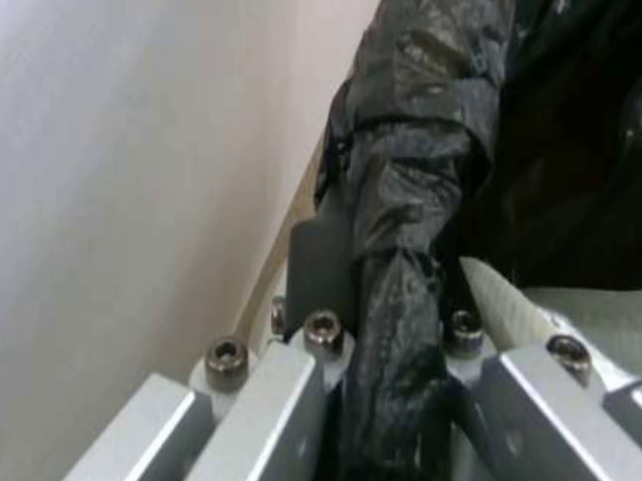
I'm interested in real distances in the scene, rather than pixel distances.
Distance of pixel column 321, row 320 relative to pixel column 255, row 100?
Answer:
It comes to 21 centimetres.
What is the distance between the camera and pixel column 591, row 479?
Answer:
Maybe 7 centimetres.
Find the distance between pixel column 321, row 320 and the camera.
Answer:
Looks like 10 centimetres.
